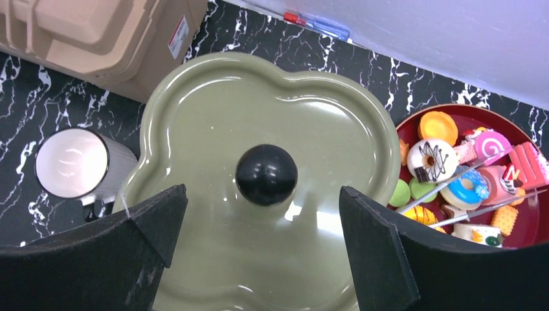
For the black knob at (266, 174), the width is 29 mm.
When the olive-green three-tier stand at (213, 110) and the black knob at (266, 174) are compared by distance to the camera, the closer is the black knob.
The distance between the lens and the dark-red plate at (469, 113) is 464 mm.
